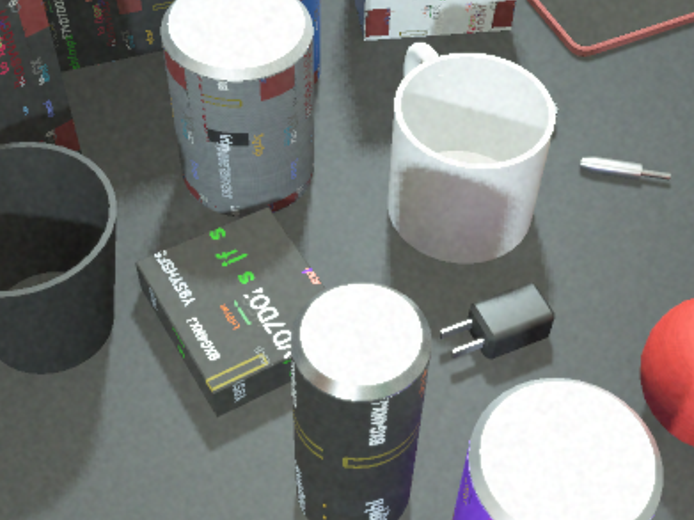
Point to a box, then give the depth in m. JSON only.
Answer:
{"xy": [231, 306], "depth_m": 0.552}

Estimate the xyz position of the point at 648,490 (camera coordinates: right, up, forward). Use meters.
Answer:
(0.111, -0.085, 0.401)

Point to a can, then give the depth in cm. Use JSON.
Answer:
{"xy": [357, 405], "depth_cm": 40.2}

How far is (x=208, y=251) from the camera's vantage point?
573 millimetres

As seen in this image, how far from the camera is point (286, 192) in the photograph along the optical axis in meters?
0.607

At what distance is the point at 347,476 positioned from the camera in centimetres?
44.9

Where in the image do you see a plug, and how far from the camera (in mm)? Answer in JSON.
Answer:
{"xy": [618, 169], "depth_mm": 634}

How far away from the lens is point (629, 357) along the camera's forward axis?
56.6 cm

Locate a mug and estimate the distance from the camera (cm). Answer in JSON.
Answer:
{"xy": [467, 128], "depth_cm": 63.0}

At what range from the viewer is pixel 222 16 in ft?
1.811

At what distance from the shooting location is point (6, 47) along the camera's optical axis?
20.91 inches

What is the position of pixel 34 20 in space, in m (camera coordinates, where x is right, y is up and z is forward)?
(-0.145, 0.112, 0.533)

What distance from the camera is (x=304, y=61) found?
54.8 cm

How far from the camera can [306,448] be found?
0.450 m
